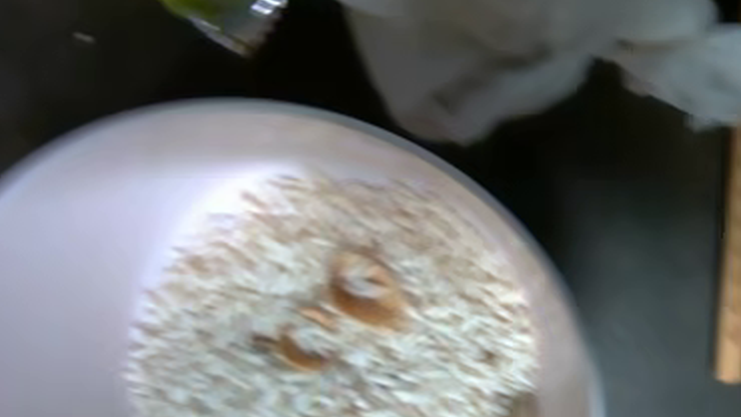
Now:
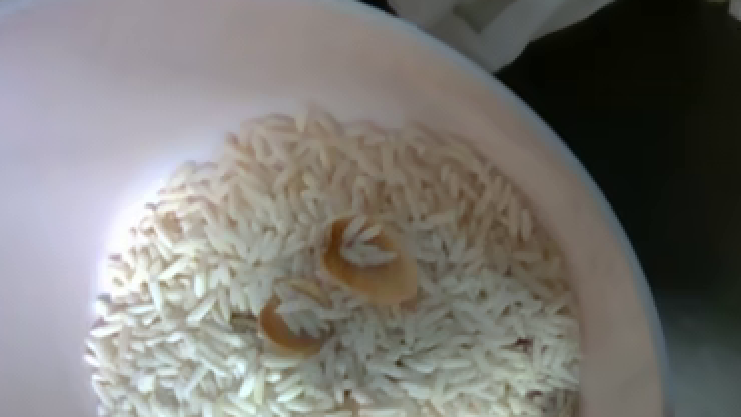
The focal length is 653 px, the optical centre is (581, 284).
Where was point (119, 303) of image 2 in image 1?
[154, 330]
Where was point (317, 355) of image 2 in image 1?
[324, 370]
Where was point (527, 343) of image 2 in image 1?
[494, 357]
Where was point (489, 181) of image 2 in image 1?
[462, 229]
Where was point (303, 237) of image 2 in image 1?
[311, 276]
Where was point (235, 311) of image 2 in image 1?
[255, 336]
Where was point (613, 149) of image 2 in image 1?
[561, 199]
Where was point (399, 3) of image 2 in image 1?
[388, 91]
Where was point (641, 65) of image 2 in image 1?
[582, 133]
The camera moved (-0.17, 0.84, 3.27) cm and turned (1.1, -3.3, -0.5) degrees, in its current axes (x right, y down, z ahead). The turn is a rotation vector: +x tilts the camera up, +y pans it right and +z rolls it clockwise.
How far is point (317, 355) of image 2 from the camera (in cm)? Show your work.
In image 1: (324, 370)
Lens distortion: small
Without the rotation = (324, 370) rotated by (-1.1, 3.3, 0.5) degrees = (365, 379)
Parallax in x = 365 - 317 = 48 px
Pixels from centre = 365 - 581 = -216 px
Depth = (focal length * move right - pixels from centre * move ahead) / parallax = (653 * (-0.17) - (-216) * 3.27) / 48 = (-111.01 - (-706.32)) / 48 = 595.31 / 48 = 12.4 cm
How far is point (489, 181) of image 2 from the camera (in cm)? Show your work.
In image 1: (462, 229)
Lens distortion: small
Without the rotation = (462, 229) rotated by (-1.1, 3.3, 0.5) degrees = (501, 241)
Parallax in y = 241 - 181 = 60 px
Pixels from centre = 241 - 284 = -43 px
Depth = (focal length * move down - pixels from centre * move ahead) / parallax = (653 * 0.84 - (-43) * 3.27) / 60 = (548.52 - (-140.61)) / 60 = 689.13 / 60 = 11.5 cm
